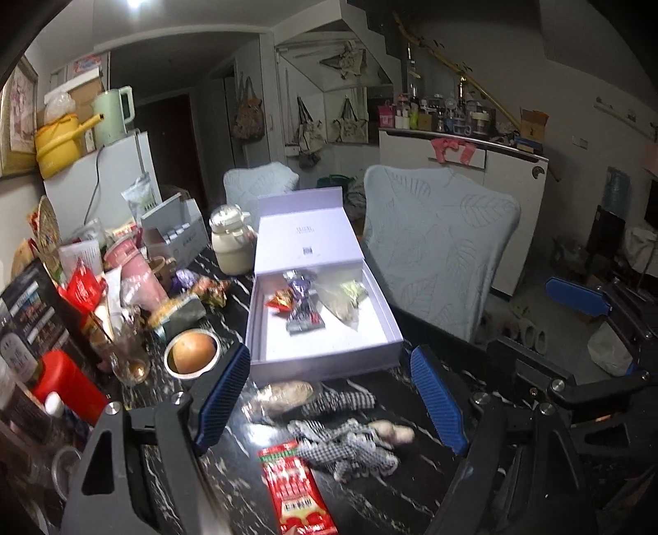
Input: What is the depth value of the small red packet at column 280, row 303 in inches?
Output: 17.8
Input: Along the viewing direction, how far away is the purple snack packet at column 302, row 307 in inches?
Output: 17.0
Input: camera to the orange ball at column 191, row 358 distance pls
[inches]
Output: 12.0
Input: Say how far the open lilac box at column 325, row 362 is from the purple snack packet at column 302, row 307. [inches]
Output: 5.0
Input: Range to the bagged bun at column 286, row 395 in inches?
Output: 11.4
